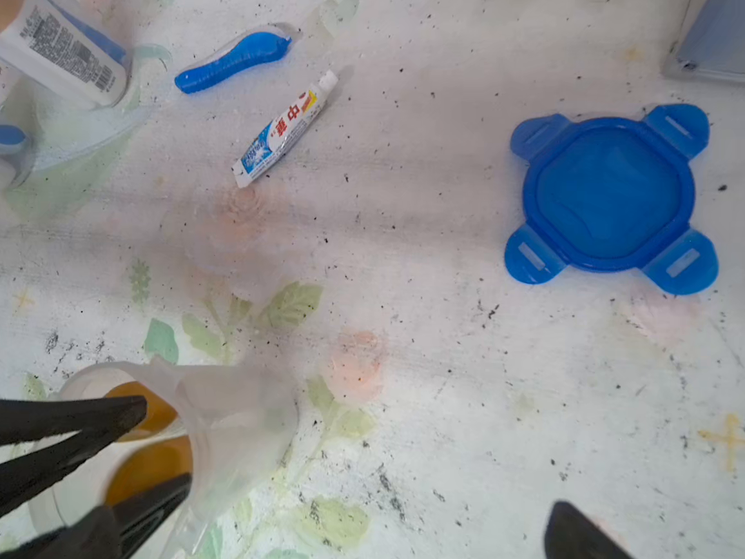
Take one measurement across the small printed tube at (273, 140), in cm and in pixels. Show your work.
True size ~ 10.7 cm
Endpoints: (235, 179), (337, 78)
Size in pixels = sqrt((337 - 235)**2 + (179 - 78)**2) = 144 px
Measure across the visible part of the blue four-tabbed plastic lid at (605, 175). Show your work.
True size ~ 8.6 cm
Endpoints: (601, 118), (612, 271)
Size in pixels = sqrt((612 - 601)**2 + (271 - 118)**2) = 153 px
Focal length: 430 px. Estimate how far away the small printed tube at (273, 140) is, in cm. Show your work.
Distance = focal length * true size / size in pixels = 430 * 10.7 / 144 = 32.0 cm
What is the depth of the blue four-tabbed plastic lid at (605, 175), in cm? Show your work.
Distance = focal length * true size / size in pixels = 430 * 8.6 / 153 = 24.2 cm
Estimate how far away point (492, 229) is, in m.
0.28
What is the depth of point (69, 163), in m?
0.43
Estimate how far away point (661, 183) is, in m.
0.24
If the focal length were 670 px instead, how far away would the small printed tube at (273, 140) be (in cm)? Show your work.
Distance = focal length * true size / size in pixels = 670 * 10.7 / 144 = 49.8 cm
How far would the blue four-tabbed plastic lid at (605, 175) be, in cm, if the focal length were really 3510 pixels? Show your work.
Distance = focal length * true size / size in pixels = 3510 * 8.6 / 153 = 197.3 cm
